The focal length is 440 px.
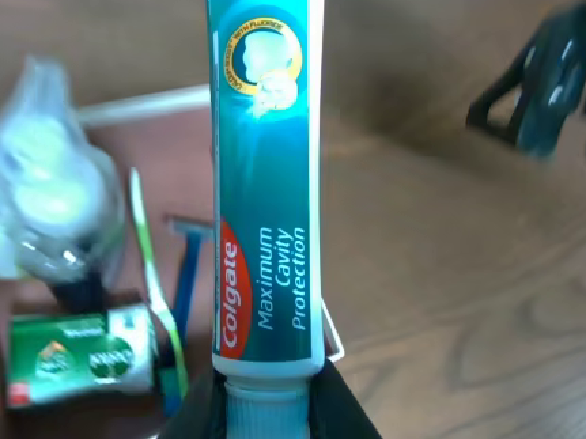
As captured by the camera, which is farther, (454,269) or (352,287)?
(454,269)

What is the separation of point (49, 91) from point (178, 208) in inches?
7.03

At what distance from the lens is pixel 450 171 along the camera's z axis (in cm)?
44.6

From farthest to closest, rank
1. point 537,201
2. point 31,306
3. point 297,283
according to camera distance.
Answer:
point 537,201, point 31,306, point 297,283

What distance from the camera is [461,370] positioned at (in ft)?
1.220

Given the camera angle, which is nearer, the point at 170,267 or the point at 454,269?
the point at 170,267

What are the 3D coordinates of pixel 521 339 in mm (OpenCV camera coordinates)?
(199, 105, 400)

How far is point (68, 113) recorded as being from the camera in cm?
18.1

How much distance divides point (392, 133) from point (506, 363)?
230mm

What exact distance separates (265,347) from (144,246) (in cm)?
27.0

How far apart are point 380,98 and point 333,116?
59 millimetres

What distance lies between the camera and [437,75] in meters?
0.490

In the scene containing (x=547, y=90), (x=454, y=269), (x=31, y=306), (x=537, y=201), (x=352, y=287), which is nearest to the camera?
(x=547, y=90)

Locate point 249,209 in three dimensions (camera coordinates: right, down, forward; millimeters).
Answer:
(-8, -2, 77)

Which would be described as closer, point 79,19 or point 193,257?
point 193,257

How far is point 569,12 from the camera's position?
198 millimetres

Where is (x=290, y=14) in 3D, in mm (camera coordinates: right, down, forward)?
(-1, -35, 77)

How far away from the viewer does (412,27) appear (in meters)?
0.508

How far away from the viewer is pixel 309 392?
83 millimetres

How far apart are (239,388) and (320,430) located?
1.7cm

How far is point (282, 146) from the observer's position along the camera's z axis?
0.077 meters

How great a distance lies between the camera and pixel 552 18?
200 millimetres

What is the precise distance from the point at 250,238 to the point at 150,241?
0.900 feet
